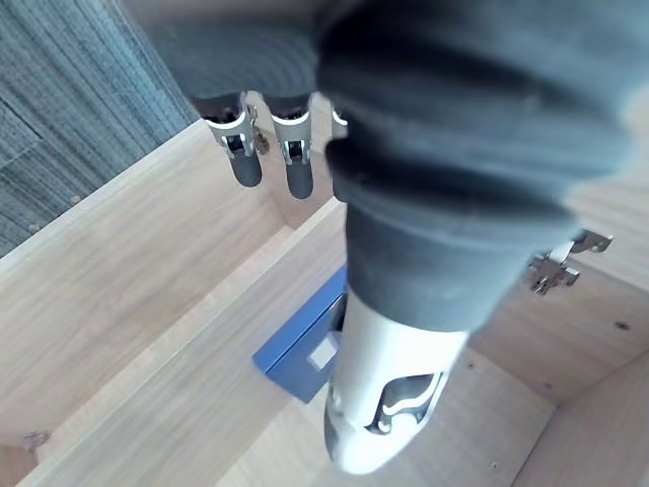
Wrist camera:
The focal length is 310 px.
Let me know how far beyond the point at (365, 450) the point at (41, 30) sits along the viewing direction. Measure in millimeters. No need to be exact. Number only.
340

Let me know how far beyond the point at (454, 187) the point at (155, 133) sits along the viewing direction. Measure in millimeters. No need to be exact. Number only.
596

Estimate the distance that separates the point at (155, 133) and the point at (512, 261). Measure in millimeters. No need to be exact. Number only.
750

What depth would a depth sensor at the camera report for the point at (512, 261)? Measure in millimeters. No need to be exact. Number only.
66

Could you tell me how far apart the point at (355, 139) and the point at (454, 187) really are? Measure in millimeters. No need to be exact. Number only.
19

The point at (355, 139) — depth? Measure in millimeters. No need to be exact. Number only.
53

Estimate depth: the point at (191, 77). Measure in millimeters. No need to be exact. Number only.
63

